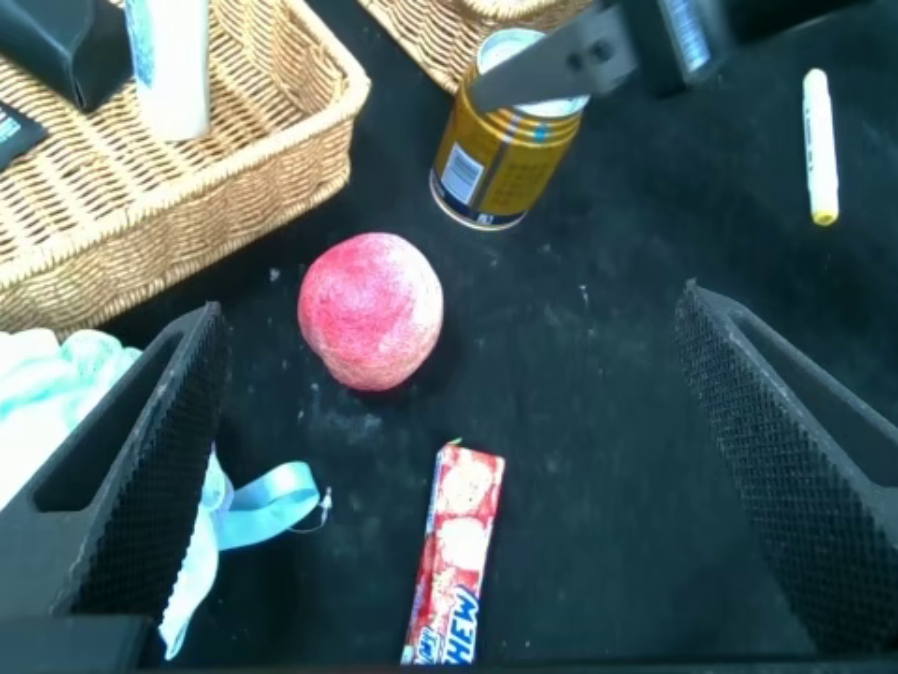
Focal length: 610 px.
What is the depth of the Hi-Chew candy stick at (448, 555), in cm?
26.6
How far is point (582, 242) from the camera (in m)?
0.372
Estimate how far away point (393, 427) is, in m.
0.299
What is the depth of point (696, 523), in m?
0.307
